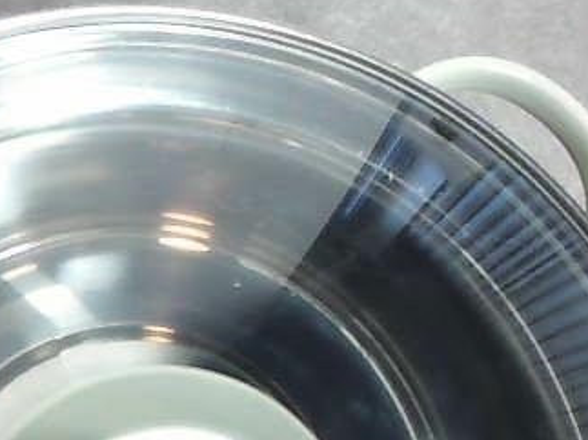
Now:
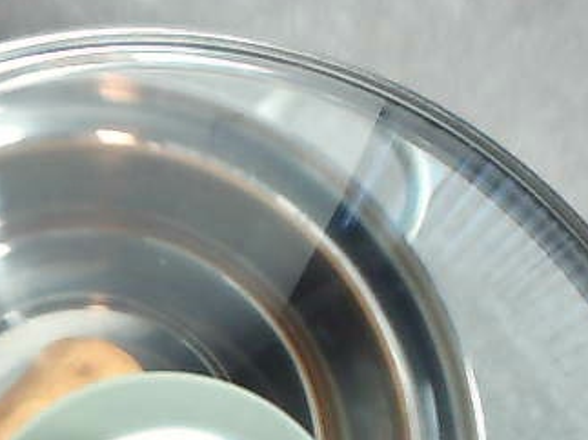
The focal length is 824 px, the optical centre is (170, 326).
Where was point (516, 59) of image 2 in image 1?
out of view
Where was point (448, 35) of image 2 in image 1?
[582, 20]
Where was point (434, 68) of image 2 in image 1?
[564, 59]
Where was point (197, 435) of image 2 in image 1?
moved
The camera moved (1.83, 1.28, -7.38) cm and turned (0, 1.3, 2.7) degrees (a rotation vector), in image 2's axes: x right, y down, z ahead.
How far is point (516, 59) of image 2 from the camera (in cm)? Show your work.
Match in image 1: out of view, so can't triangulate
Depth by eye ~ 44.7 cm
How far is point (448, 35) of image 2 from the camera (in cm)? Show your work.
Match in image 1: (582, 20)
Lens distortion: small
Without the rotation = (582, 20) rotated by (0, -1.3, -2.7) degrees = (544, 5)
Parallax in x = 544 - 448 = 96 px
Pixels from centre = 544 - 170 = 374 px
Depth = (focal length * move right - pixels from centre * move ahead) / parallax = (824 * 1.83 - 374 * (-7.38)) / 96 = (1507.92 - (-2760.12)) / 96 = 4268.04 / 96 = 44.5 cm
